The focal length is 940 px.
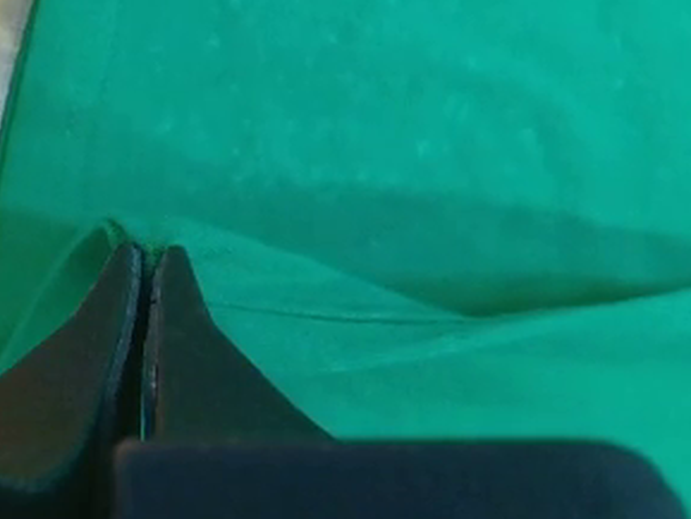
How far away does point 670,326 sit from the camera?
27.7 centimetres

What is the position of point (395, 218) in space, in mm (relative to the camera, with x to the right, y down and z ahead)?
(12, -11, 246)

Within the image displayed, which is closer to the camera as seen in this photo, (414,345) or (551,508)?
(551,508)

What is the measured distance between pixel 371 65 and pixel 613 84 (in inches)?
2.79

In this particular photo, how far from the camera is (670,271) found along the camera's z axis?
0.276 meters

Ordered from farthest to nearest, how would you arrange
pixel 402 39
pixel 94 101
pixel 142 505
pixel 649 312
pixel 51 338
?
pixel 649 312 → pixel 402 39 → pixel 94 101 → pixel 51 338 → pixel 142 505

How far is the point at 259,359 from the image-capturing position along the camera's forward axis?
233mm

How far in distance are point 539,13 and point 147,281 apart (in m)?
0.169

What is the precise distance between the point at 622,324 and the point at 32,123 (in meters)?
0.166

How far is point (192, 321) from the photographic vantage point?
10.9 cm

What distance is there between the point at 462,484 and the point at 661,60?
26.1 cm

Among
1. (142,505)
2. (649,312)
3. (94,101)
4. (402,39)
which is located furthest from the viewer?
(649,312)

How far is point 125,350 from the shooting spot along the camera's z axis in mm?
100

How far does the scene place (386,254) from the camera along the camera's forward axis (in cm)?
24.5

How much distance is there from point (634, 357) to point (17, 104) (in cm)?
17.7

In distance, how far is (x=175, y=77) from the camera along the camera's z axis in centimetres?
22.3

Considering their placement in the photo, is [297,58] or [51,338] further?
[297,58]

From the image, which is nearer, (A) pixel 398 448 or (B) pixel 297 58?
(A) pixel 398 448

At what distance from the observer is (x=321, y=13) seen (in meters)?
0.236

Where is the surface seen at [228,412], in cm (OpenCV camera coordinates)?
(-1.0, 1.3, 8.3)

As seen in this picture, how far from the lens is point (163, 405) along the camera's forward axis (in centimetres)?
8.4

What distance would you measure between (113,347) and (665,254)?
0.208 metres

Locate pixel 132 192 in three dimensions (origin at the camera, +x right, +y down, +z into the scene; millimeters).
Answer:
(-51, -16, 221)
